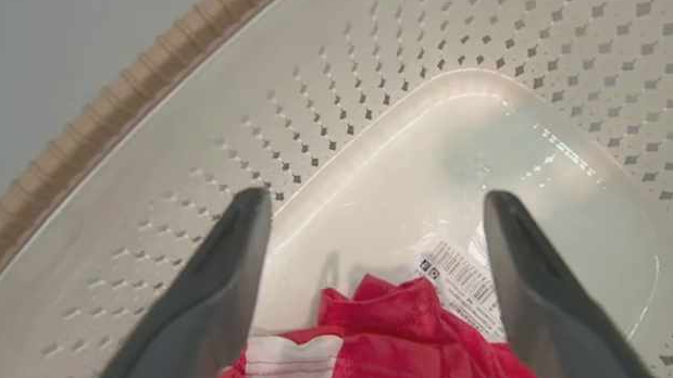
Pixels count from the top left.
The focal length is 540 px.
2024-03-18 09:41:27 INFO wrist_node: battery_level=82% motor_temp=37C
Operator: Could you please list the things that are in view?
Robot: A pale perforated basket with a tan rim, a red and white fabric item, a white barcode sticker and two dark gripper fingers are in view.
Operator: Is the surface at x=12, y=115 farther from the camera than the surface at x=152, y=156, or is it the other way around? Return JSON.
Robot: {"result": "surface at x=12, y=115"}
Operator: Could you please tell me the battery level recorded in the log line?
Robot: 82%
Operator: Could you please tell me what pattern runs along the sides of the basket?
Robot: Rows of small diamond-shaped holes
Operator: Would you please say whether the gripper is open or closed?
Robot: Open
